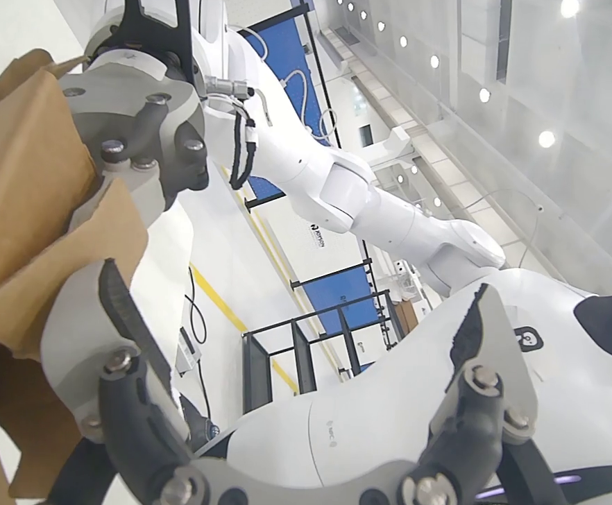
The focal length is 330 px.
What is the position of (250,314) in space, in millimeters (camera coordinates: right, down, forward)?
(-447, 497, 2642)

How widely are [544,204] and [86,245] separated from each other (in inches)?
213.59

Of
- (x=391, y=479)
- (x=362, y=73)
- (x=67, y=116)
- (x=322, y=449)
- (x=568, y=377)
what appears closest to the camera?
(x=391, y=479)

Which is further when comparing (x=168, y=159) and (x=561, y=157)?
(x=561, y=157)

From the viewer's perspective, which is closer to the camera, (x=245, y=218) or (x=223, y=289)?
(x=223, y=289)

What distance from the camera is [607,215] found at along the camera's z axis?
3629mm

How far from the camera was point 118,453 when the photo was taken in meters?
0.063

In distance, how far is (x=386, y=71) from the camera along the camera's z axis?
6375 millimetres

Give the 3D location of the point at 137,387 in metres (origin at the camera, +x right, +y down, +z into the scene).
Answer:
(-0.040, 0.032, 0.077)

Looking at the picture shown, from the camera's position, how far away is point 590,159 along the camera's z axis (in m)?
3.588

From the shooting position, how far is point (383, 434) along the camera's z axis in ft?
1.463

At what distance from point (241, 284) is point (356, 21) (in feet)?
20.070

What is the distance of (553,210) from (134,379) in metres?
5.370

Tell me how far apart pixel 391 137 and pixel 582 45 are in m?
3.029

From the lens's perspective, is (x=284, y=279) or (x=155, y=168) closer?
(x=155, y=168)

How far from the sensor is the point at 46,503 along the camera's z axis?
62 millimetres

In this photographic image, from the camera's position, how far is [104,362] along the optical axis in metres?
0.080

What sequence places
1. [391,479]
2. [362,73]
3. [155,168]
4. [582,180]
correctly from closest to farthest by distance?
[391,479] → [155,168] → [582,180] → [362,73]

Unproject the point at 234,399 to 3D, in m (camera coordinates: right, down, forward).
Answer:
(-0.434, 0.892, 1.968)

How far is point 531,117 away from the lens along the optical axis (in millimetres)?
4181

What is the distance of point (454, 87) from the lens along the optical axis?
17.069ft

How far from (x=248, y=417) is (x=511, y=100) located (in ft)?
17.159

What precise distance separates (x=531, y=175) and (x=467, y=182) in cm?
108.7
